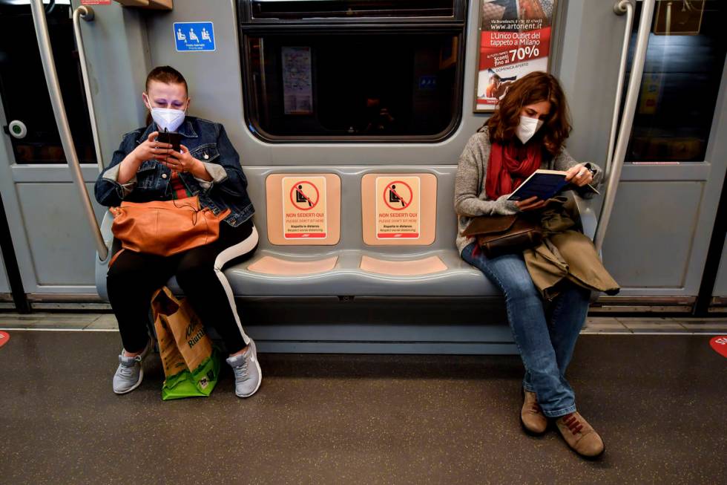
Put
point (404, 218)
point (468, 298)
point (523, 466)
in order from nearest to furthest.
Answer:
point (523, 466)
point (468, 298)
point (404, 218)

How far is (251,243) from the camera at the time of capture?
2281mm

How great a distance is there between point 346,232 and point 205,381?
103 cm

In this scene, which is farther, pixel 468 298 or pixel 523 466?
pixel 468 298

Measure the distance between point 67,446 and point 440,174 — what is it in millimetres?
2092

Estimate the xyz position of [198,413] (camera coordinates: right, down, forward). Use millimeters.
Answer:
(-731, 756, 1957)

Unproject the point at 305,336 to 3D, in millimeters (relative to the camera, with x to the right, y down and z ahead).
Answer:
(-316, 508, 2400)

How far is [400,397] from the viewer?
6.75 feet

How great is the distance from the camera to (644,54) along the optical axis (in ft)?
6.06

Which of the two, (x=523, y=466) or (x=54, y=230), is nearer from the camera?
(x=523, y=466)

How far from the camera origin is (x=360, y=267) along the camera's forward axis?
215 centimetres

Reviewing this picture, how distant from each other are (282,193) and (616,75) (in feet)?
6.12

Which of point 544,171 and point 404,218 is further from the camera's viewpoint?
point 404,218

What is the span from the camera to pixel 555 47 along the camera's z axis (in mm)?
2287

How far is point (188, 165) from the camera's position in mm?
1964

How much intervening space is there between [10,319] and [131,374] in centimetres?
145

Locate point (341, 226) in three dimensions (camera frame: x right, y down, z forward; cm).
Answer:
(-12, -9, 246)

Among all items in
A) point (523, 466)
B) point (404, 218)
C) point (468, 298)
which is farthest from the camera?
point (404, 218)

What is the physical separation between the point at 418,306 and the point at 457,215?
55cm

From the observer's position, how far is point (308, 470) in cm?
164

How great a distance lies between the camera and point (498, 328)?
7.73 feet

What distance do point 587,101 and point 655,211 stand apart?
890 mm

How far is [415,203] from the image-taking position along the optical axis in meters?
2.43
